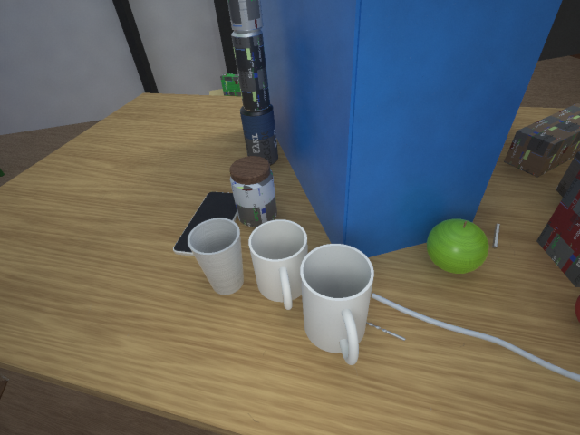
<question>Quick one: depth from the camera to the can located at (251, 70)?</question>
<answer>57.1cm</answer>
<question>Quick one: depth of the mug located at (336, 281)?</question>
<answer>41.6cm</answer>
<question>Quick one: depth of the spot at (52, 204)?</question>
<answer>65.3cm</answer>
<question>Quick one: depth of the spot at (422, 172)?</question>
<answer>41.3cm</answer>
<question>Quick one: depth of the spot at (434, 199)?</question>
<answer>45.1cm</answer>
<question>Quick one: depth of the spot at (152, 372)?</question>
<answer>38.4cm</answer>
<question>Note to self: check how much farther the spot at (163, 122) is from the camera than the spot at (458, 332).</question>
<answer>51.7cm</answer>
